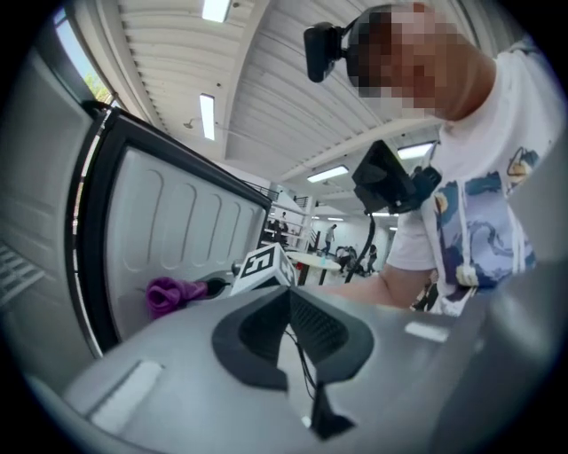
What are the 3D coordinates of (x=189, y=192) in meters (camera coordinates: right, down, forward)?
(-0.155, -0.046, 0.182)

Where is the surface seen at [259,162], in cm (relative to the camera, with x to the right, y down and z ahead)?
(-78.5, -172.1, 362.5)

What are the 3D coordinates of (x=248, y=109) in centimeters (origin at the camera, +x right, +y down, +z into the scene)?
(-60.5, -180.6, 171.5)

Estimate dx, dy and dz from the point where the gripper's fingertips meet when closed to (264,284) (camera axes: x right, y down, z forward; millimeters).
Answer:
(-32, 17, 30)

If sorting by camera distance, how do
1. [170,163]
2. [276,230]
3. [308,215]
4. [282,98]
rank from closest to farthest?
[170,163], [282,98], [276,230], [308,215]

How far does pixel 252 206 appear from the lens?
0.33 metres

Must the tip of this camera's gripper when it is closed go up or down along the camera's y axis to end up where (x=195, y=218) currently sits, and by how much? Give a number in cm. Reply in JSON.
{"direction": "up", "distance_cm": 5.9}

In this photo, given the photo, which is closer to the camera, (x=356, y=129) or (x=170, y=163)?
(x=170, y=163)

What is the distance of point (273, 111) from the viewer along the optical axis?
1696mm

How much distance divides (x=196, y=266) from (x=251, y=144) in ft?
10.62

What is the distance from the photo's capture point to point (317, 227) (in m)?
4.77

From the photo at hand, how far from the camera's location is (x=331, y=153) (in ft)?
7.44

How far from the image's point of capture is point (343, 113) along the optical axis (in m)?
1.44

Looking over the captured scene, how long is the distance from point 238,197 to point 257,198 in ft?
0.20

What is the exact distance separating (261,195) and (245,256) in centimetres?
16.9

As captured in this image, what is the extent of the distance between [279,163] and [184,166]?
3.61 metres

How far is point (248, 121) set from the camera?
201.9 centimetres

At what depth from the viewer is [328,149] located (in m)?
2.32

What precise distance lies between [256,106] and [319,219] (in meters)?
3.94

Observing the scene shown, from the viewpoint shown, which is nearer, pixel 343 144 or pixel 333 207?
pixel 343 144

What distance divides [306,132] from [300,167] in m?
1.18

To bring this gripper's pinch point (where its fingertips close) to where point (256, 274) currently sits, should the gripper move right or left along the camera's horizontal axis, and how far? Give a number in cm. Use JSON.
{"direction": "left", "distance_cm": 4.3}

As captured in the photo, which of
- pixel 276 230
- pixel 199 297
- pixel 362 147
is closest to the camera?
pixel 199 297

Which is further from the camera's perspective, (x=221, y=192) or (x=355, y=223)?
(x=355, y=223)

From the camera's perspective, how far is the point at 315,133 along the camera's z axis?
2.00 m

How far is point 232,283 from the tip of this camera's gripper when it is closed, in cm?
12.6

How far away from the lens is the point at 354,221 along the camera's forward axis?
4338 mm
